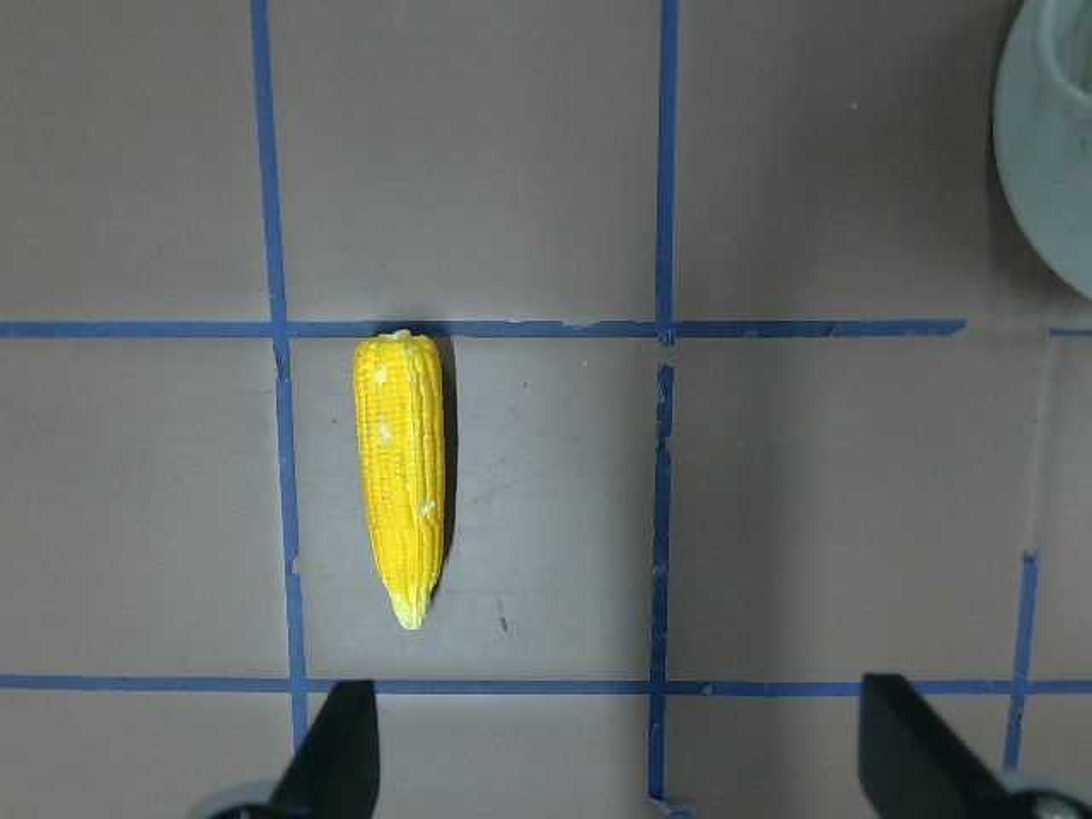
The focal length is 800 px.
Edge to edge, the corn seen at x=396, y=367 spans 4.1 cm.
